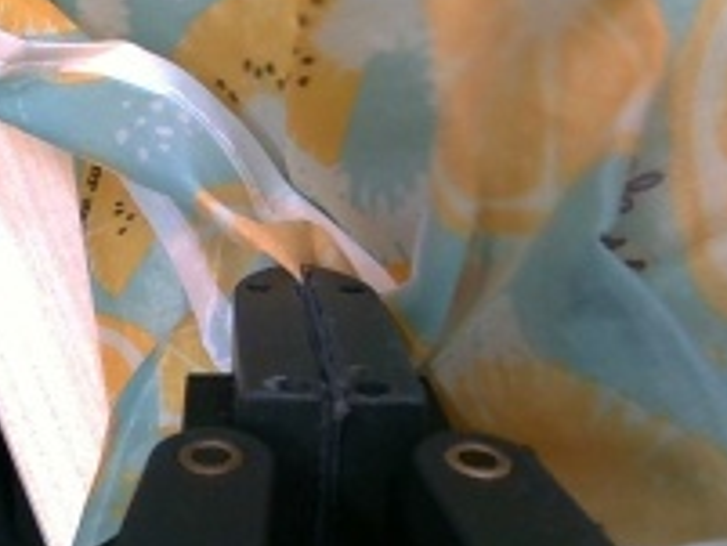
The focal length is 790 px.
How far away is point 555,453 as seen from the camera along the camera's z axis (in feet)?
0.349

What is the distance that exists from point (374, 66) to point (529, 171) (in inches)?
1.16

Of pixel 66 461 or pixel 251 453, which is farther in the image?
pixel 66 461

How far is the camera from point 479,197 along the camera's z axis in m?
0.124

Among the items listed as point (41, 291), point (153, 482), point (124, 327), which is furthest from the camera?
point (41, 291)

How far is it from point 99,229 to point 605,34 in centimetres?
8.9

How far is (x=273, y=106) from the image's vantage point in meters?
0.128

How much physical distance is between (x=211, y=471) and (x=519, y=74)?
0.090 m

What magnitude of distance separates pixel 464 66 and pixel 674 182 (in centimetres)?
3.7

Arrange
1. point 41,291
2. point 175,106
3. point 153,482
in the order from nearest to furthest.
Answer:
1. point 153,482
2. point 175,106
3. point 41,291

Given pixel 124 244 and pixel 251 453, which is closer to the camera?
pixel 251 453

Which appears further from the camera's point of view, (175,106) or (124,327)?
(124,327)

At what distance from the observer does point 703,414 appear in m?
0.110

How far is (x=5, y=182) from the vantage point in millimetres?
144

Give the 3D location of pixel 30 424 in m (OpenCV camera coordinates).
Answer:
(-0.059, 0.027, 0.133)

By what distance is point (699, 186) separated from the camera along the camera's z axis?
13.2 centimetres

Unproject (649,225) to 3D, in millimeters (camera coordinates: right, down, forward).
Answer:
(43, -7, 130)

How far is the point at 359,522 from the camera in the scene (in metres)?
0.078

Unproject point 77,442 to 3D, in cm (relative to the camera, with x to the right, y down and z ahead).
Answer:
(-5.1, 3.0, 13.3)

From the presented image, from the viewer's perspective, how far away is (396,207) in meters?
0.124

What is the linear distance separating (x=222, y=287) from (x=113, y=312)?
2.3 cm

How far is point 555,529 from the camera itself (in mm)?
64

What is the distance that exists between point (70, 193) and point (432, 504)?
0.342 ft
